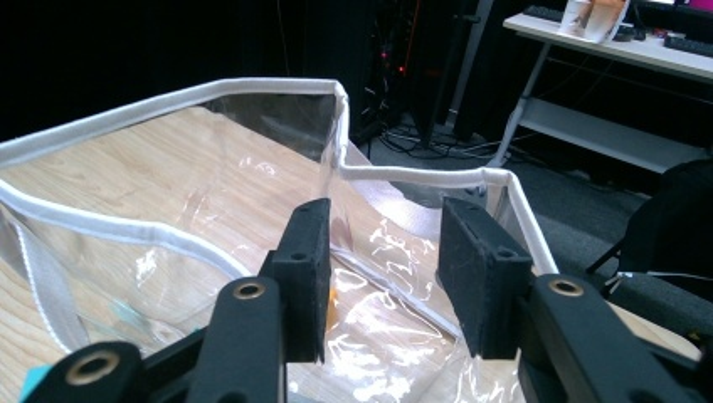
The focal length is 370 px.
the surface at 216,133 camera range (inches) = 11
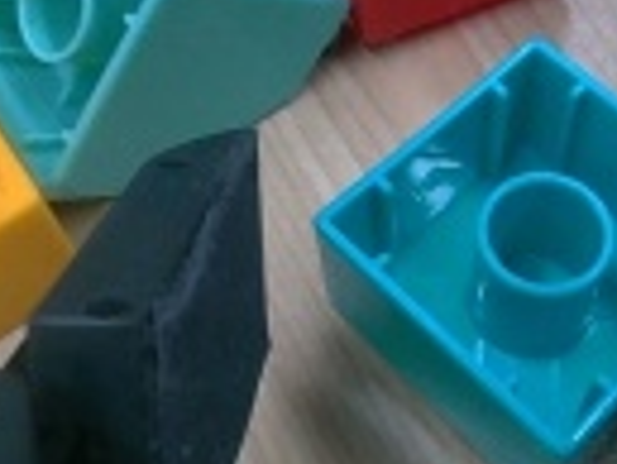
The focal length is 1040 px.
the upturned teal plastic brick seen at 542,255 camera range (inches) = 4
